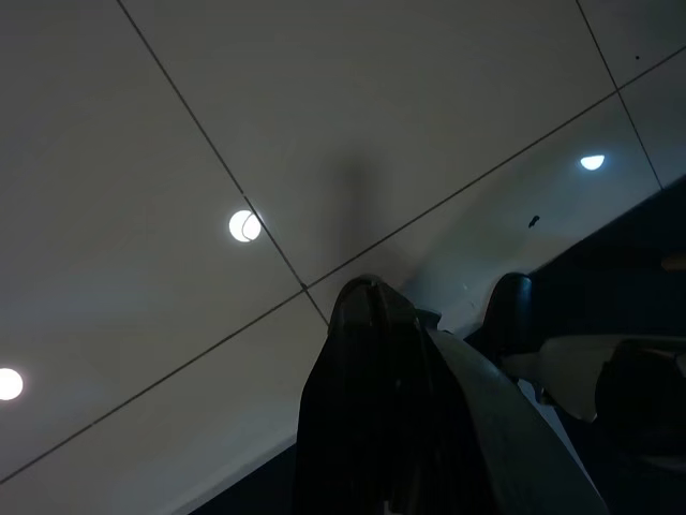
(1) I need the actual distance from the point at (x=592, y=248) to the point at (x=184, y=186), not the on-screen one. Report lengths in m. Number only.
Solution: 0.652
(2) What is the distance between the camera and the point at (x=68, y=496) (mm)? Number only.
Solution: 644
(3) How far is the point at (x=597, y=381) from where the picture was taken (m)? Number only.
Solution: 0.461
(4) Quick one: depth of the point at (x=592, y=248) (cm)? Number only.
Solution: 72.1
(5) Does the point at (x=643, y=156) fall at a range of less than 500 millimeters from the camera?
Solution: no
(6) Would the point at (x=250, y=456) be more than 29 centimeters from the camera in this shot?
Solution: yes
